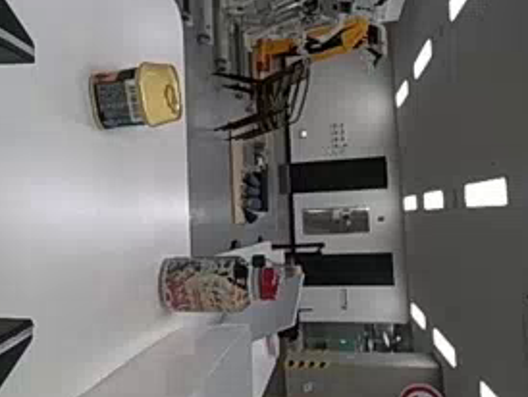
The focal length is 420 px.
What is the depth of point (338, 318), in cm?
970.2
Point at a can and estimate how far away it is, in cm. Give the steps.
Position in the image: (133, 93)
Edge pixels: (133, 67), (138, 125)
Size in the image = sqrt((138 - 133)^2 + (125 - 67)^2) = 58 px
Actual size: about 4.9 cm
Depth = focal length * actual size / size in the image = 420 * 4.9 / 58 = 35.5 cm
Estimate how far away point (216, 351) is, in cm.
41.7
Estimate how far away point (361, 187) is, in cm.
951.8
